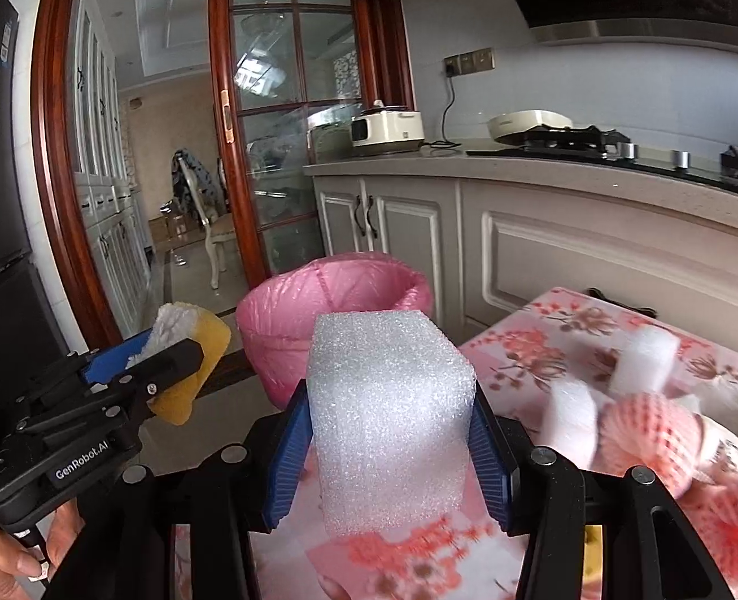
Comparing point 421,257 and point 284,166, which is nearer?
point 421,257

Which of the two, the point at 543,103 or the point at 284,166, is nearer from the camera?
the point at 543,103

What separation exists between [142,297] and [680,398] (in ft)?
10.105

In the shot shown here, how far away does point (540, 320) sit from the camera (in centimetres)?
43.9

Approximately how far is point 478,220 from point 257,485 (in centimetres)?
68.4

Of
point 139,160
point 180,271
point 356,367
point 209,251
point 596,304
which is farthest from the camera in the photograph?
point 139,160

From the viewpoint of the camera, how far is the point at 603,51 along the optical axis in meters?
0.662

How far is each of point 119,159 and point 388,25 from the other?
273.1 centimetres

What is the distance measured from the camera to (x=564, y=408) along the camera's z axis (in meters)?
0.189

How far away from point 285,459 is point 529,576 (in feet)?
0.208

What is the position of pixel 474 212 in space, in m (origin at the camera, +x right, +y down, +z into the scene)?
(0.213, -0.179, 0.676)

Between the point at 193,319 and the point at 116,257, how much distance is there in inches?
84.69

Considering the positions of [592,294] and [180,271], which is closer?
[592,294]

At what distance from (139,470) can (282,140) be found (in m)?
1.508

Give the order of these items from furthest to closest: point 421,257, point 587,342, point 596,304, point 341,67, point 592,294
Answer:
point 341,67, point 421,257, point 592,294, point 596,304, point 587,342

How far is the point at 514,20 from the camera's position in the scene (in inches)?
33.42

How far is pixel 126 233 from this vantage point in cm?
225.6

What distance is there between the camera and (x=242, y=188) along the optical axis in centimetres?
126.8

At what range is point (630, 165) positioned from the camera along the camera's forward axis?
0.388 meters

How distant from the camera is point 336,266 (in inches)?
21.16

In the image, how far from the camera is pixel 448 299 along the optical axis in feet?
2.797

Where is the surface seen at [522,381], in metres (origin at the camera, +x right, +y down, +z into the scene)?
(0.162, 0.086, 0.338)

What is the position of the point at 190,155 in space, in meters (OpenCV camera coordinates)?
(-1.404, -1.119, 2.298)
